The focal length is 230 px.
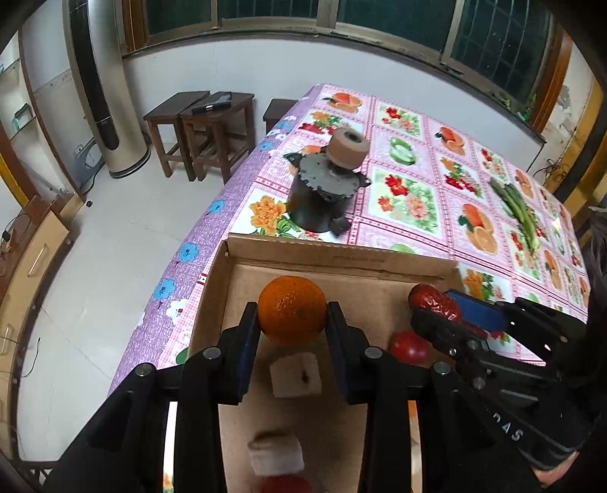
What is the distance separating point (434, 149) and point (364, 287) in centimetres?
34.3

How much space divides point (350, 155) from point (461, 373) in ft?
0.542

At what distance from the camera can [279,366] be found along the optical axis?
127mm

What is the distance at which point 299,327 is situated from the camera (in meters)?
0.105

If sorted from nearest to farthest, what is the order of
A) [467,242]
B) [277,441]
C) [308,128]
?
[277,441] < [467,242] < [308,128]

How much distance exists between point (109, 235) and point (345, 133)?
1443 millimetres

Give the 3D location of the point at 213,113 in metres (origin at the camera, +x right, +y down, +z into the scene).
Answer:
(-0.379, -0.652, 0.947)

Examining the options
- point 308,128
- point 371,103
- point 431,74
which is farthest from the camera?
point 431,74

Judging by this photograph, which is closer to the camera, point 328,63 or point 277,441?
point 277,441

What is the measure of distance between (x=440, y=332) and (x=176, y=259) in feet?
0.700

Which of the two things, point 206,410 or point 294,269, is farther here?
point 294,269

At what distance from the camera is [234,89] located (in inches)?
43.79

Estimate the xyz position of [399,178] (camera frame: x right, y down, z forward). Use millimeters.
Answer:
(149, -98, 291)

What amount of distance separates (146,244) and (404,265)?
1239 millimetres

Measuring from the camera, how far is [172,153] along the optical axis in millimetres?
1278

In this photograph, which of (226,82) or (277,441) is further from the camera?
(226,82)

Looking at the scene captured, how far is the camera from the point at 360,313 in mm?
179

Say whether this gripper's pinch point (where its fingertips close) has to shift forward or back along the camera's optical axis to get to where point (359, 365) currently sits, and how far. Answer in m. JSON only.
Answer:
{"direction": "back", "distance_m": 0.056}

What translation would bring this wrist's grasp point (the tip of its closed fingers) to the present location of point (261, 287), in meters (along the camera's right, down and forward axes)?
(-0.024, -0.004, 0.052)

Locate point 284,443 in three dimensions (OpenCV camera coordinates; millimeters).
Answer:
(-5, 116, 104)

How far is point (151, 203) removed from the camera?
1217 mm

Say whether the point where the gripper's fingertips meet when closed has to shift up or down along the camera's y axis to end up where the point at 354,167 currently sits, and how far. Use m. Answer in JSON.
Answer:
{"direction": "up", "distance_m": 0.102}

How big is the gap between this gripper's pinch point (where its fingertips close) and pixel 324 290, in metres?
0.062

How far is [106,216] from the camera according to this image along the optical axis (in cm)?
114.8

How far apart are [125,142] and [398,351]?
1.821 metres

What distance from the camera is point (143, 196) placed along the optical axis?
4.088 ft

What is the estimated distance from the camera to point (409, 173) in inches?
11.79
